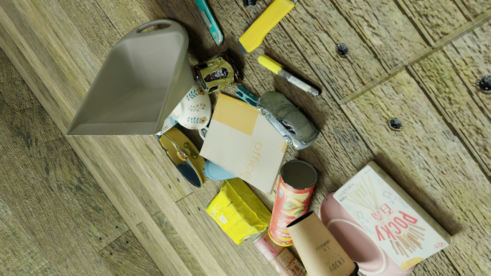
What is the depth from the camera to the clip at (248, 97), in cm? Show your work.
Edges: (235, 87), (257, 103)
Physical span across the view ≈ 5.2 cm
Span in pixels = sqrt((257 - 235)^2 + (103 - 87)^2) = 27 px
Focal length ≈ 350 px
Depth = focal length * physical span / span in pixels = 350 * 5.2 / 27 = 67.4 cm
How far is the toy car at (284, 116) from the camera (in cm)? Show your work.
Edges: (264, 93), (310, 145)
Physical span across the view ≈ 11.9 cm
Span in pixels = sqrt((310 - 264)^2 + (145 - 93)^2) = 69 px
Depth = focal length * physical span / span in pixels = 350 * 11.9 / 69 = 60.4 cm
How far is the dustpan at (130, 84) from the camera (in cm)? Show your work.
Edges: (170, 19), (86, 135)
Physical span across the view ≈ 28.3 cm
Span in pixels = sqrt((170 - 86)^2 + (135 - 19)^2) = 143 px
Depth = focal length * physical span / span in pixels = 350 * 28.3 / 143 = 69.3 cm
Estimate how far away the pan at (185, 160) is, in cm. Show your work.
Edges: (166, 131), (204, 182)
Physical span across the view ≈ 16.6 cm
Span in pixels = sqrt((204 - 166)^2 + (182 - 131)^2) = 64 px
Depth = focal length * physical span / span in pixels = 350 * 16.6 / 64 = 90.8 cm
